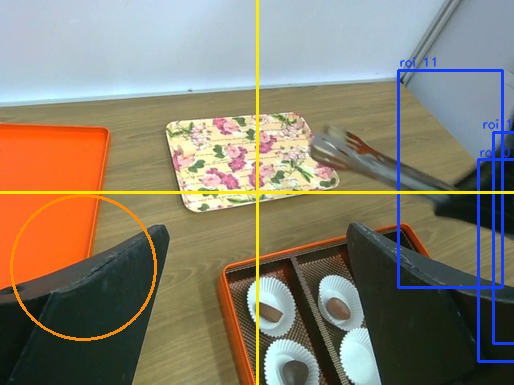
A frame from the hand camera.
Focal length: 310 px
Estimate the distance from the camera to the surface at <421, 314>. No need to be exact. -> 0.08m.
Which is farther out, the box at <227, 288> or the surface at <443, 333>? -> The box at <227, 288>.
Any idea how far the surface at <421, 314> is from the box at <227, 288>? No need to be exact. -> 0.33m.
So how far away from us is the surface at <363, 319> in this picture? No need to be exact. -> 0.44m.
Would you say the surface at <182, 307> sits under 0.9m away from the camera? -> Yes.
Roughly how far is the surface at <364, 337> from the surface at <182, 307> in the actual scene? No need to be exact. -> 0.25m.
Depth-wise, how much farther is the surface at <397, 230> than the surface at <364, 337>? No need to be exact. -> 0.10m.
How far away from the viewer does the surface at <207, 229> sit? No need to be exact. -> 0.50m.
